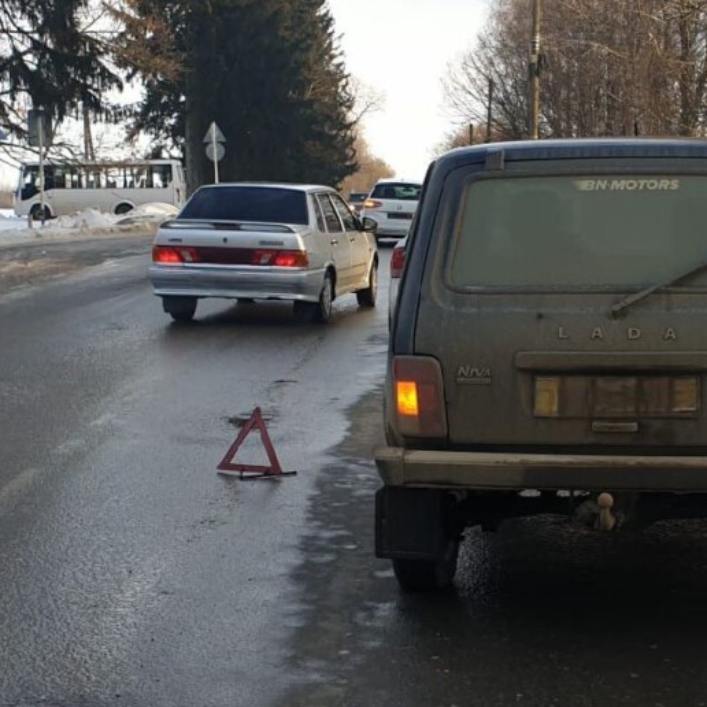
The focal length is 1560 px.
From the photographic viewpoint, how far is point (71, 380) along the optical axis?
44.5 feet

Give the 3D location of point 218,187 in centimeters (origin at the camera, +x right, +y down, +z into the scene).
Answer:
(-161, -201, 1928)

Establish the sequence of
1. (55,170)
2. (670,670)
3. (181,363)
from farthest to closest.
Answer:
(55,170) > (181,363) > (670,670)

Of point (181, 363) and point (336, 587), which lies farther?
point (181, 363)

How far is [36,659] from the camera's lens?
5.71 m

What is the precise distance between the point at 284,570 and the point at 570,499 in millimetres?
1448

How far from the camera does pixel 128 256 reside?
3251cm

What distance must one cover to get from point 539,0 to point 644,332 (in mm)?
43907

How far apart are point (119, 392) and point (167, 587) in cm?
624

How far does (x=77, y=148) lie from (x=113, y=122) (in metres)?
4.64

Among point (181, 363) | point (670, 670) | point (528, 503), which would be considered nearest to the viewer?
point (670, 670)

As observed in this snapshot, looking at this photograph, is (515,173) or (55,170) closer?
(515,173)

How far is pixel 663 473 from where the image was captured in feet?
19.0

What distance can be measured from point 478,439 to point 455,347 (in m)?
0.36

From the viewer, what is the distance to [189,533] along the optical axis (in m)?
7.75

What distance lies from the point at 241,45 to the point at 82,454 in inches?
2155

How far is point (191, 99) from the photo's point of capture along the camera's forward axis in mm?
63792

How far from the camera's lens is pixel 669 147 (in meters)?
6.12

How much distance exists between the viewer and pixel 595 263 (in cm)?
603

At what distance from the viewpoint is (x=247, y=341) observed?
16862 millimetres

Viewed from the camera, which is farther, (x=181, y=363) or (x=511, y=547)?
(x=181, y=363)

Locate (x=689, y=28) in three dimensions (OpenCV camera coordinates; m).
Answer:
(7.28, -7.06, 33.49)

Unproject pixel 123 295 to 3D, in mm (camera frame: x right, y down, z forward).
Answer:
(-3207, -811, 22542)
